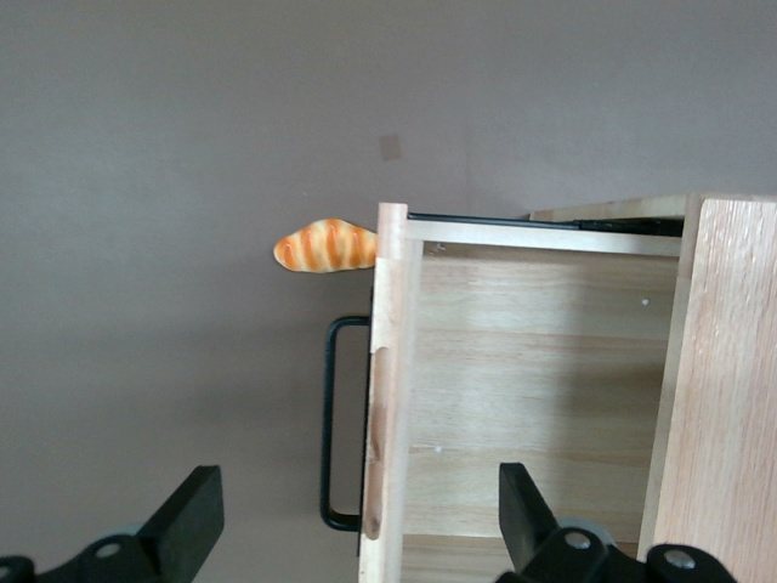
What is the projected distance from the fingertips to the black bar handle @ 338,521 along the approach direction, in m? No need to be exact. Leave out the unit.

0.19

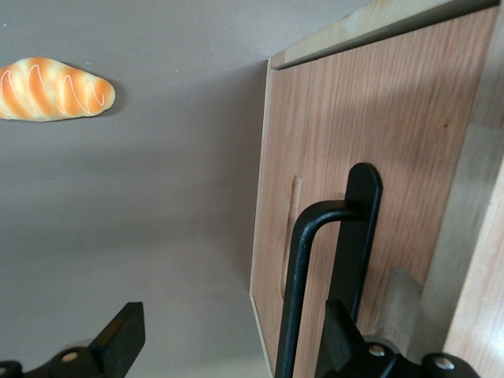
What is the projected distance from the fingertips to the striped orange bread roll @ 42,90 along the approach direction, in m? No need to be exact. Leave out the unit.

0.17

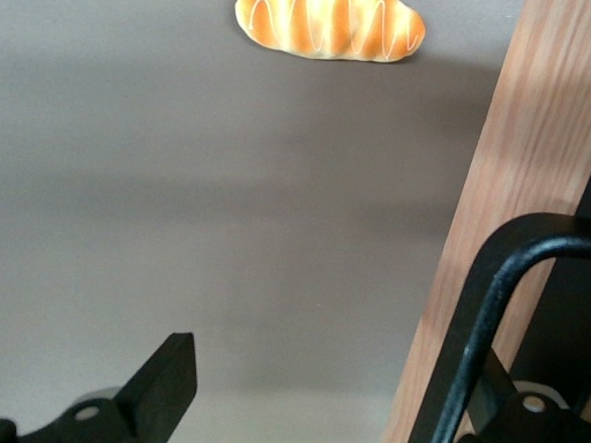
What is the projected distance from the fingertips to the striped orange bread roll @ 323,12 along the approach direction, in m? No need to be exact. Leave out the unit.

0.16

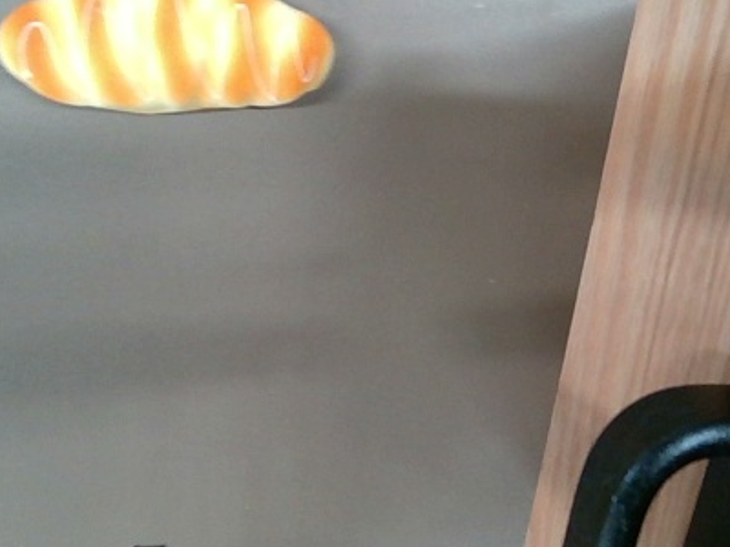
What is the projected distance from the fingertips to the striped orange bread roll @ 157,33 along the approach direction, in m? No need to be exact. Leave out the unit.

0.15

